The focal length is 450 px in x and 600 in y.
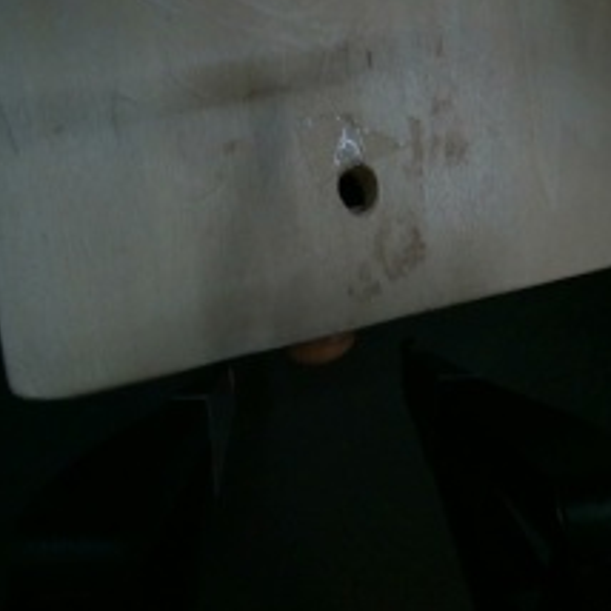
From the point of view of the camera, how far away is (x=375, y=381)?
23.8 cm

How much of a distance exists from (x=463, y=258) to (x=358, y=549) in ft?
0.551

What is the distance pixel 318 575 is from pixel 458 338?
123 mm

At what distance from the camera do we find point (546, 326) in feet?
0.874

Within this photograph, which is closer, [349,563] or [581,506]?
[581,506]

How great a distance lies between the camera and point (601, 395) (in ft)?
0.906

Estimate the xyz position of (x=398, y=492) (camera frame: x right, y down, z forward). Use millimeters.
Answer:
(50, 76, 242)

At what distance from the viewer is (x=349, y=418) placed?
0.235 meters

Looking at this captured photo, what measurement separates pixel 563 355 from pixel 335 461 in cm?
14.9

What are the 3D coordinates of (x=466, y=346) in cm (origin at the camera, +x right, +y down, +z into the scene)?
(9.1, 1.8, 25.4)

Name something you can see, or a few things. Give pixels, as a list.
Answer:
- pale wooden panel (189, 195)

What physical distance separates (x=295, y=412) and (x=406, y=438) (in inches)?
2.48

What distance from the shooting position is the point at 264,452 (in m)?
0.224

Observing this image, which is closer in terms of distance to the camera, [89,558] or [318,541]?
[89,558]

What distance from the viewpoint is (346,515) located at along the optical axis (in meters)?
0.236

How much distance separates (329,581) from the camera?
0.234 meters

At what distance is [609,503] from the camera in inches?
2.90
